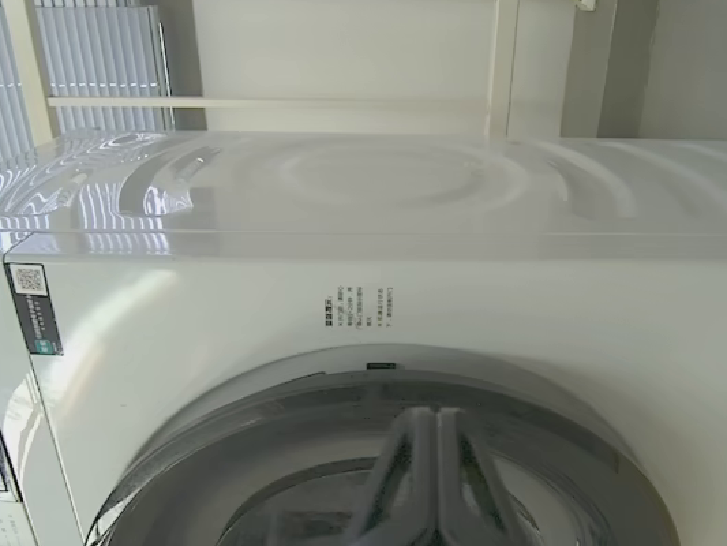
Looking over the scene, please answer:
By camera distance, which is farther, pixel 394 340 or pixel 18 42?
pixel 18 42

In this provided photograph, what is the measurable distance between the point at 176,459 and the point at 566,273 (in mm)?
263

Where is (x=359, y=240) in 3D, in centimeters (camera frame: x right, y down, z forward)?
(-0.3, -2.0, 43.0)

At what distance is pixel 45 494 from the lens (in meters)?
0.470

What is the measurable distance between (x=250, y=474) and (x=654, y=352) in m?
0.270

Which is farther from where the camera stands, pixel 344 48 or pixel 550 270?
pixel 344 48

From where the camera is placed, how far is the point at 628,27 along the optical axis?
104.0 centimetres

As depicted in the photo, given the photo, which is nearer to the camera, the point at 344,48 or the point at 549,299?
the point at 549,299

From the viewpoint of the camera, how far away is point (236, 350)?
430mm

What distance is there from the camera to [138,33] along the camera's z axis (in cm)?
109.8

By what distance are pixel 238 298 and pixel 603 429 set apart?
245 millimetres

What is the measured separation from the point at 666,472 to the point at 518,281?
18.9 cm

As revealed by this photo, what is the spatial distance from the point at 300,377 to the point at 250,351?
45 millimetres

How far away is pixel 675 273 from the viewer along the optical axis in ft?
1.323

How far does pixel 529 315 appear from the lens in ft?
1.363

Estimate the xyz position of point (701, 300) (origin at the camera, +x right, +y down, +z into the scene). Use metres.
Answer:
(0.213, 0.017, 0.409)

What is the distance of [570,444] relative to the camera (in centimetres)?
40.1

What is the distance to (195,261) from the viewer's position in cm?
41.5

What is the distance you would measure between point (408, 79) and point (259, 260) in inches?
31.50

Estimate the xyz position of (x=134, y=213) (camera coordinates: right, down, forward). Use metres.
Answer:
(-0.155, -0.039, 0.468)

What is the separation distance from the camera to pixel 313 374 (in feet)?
1.324
